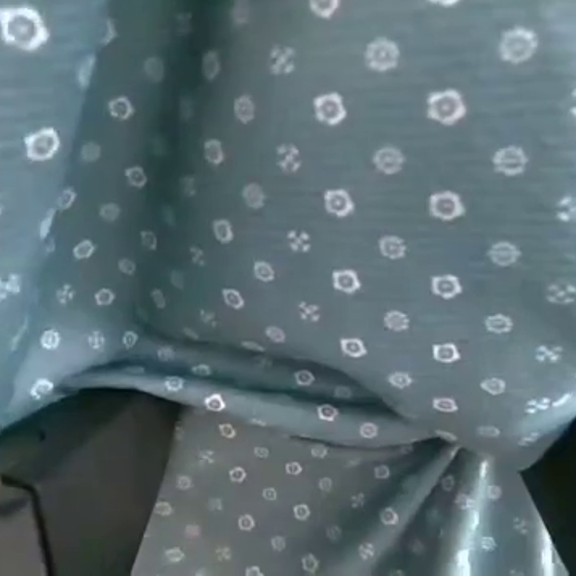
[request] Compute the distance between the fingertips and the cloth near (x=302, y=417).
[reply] 3.1 centimetres
